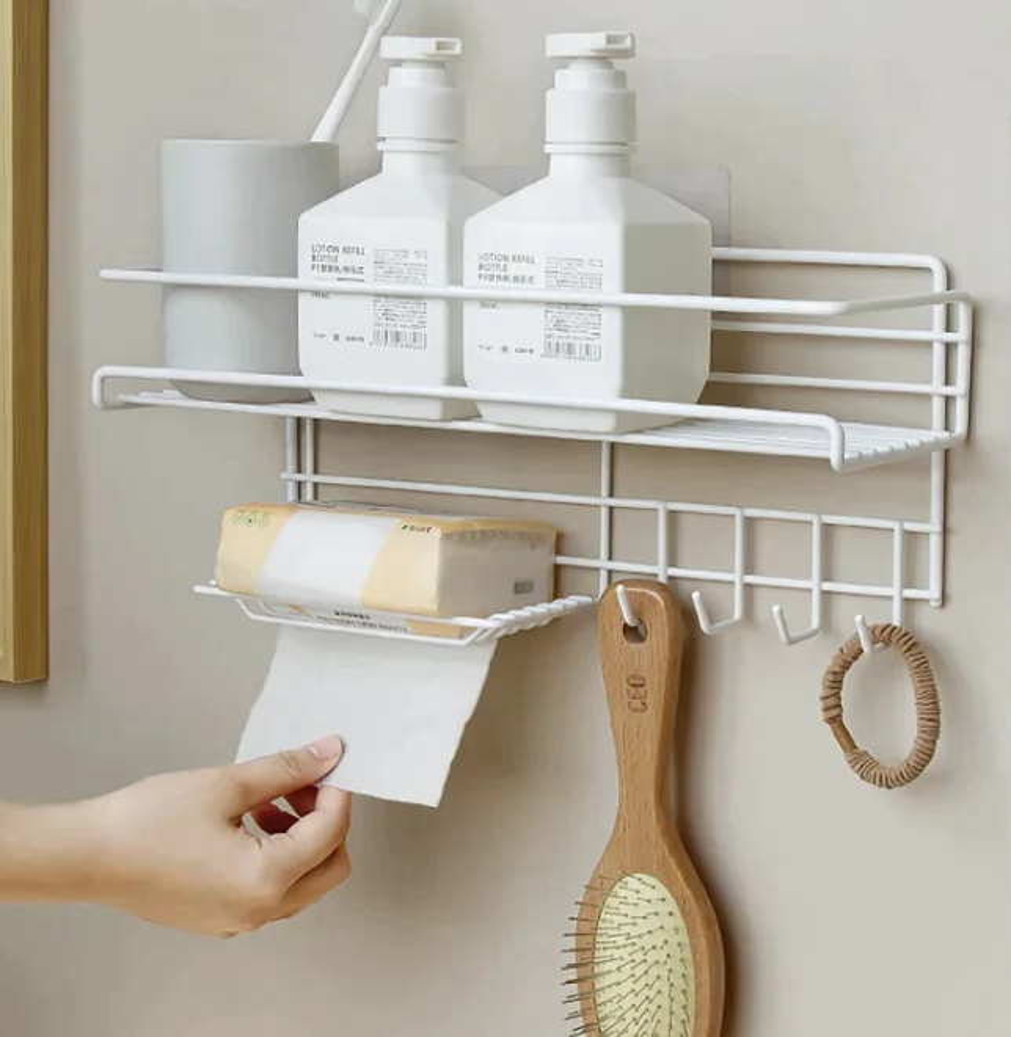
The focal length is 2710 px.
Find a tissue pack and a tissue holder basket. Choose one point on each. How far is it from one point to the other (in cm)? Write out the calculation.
Tissue pack: at (383, 560), depth ~ 115.6 cm
Tissue holder basket: at (401, 620), depth ~ 116.0 cm
Gap in the image plane ~ 2.7 cm
Depth gap = 116.0 - 115.6 = 0.4 cm
Straight-line distance = sqrt(gap in the image plane**2 + depth gap**2) = sqrt(2.7**2 + 0.4**2) = 2.7 cm
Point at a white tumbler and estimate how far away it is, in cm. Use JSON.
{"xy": [237, 240], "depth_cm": 117.5}
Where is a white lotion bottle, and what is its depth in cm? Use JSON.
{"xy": [591, 259], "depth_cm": 106.9}
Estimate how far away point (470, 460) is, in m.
1.23
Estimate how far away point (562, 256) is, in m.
1.07
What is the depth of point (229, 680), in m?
1.31
